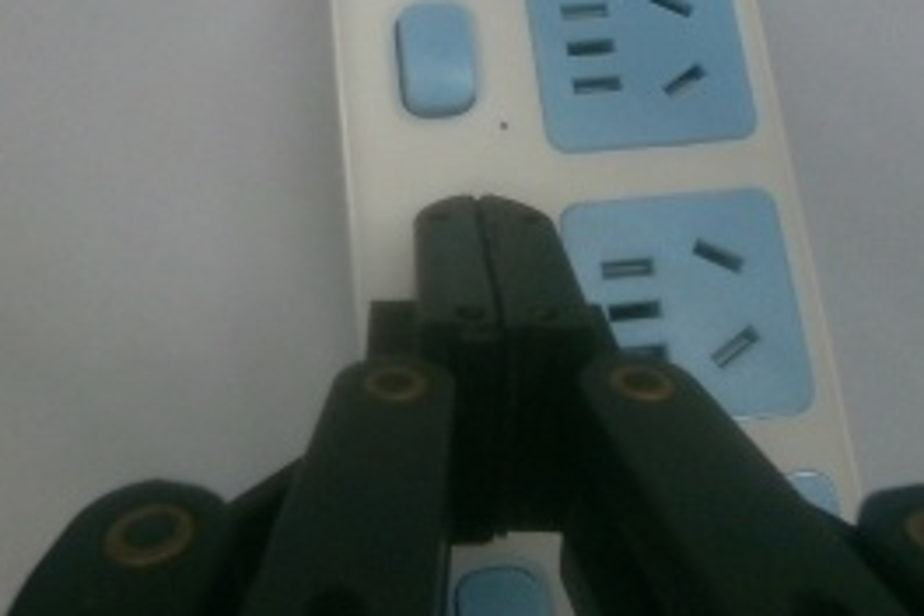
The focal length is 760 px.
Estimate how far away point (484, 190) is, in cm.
11.7
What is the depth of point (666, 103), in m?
0.12
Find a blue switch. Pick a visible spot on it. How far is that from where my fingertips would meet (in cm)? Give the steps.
Where the fingertips would meet: pixel (468, 254), depth ≈ 11.2 cm
Blue switch: pixel (439, 57), depth ≈ 12.0 cm
Forward = object depth - fingertip depth = 12.0 - 11.2 = 0.8 cm
Right of the fingertips ≈ -0.4 cm
Down from the fingertips ≈ -3.0 cm
Distance = √(forward² + right² + down²) = √(0.8² + (-0.4)² + (-3.0)²) = 3.1 cm
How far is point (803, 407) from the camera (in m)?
0.11
